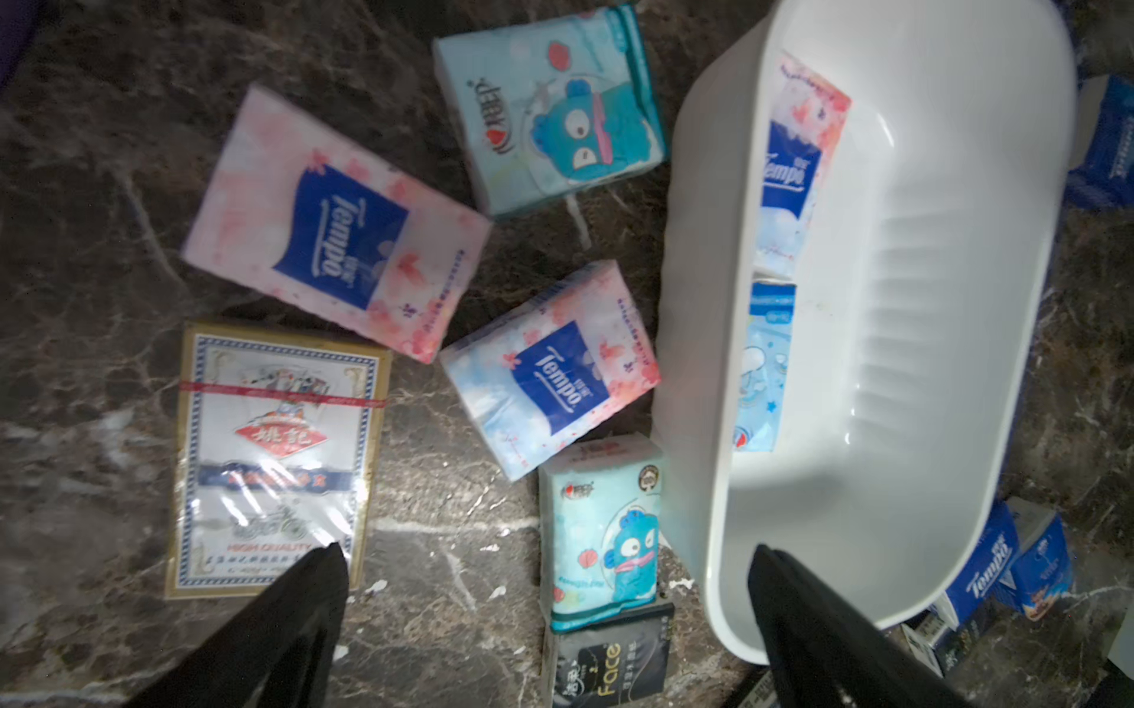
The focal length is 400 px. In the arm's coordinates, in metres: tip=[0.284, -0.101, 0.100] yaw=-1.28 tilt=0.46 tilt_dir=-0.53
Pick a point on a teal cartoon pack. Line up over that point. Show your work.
Teal cartoon pack: pixel (549, 94)
Going straight down, the gripper lands at: (505, 465)
Error right in the image: about 0.018 m
Error up in the image: about 0.120 m
Image right, in the arm's axes = (cos(yaw), sin(yaw)) = (cos(-1.28), sin(-1.28)) = (0.287, -0.958)
Image up, in the arm's axes = (-sin(yaw), cos(yaw)) = (0.958, 0.287)
Move = error right * image right + error up * image up = 0.018 * (0.287, -0.958) + 0.120 * (0.958, 0.287) = (0.120, 0.017) m
New position = tip + move = (0.284, -0.101) + (0.120, 0.017) = (0.404, -0.084) m
Length of the move = sqrt(0.120^2 + 0.017^2) = 0.121 m
Lined up to begin with (within 0.02 m)? 0.121 >= 0.02, so no
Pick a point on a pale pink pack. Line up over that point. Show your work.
Pale pink pack: pixel (321, 227)
Going straight down, the gripper lands at: (505, 465)
Error right in the image: about -0.053 m
Error up in the image: about 0.078 m
Image right, in the arm's axes = (cos(yaw), sin(yaw)) = (cos(-1.28), sin(-1.28)) = (0.287, -0.958)
Image up, in the arm's axes = (-sin(yaw), cos(yaw)) = (0.958, 0.287)
Move = error right * image right + error up * image up = -0.053 * (0.287, -0.958) + 0.078 * (0.958, 0.287) = (0.060, 0.073) m
New position = tip + move = (0.284, -0.101) + (0.060, 0.073) = (0.344, -0.028) m
Length of the move = sqrt(0.060^2 + 0.073^2) = 0.094 m
Lined up to begin with (within 0.02 m)? 0.094 >= 0.02, so no
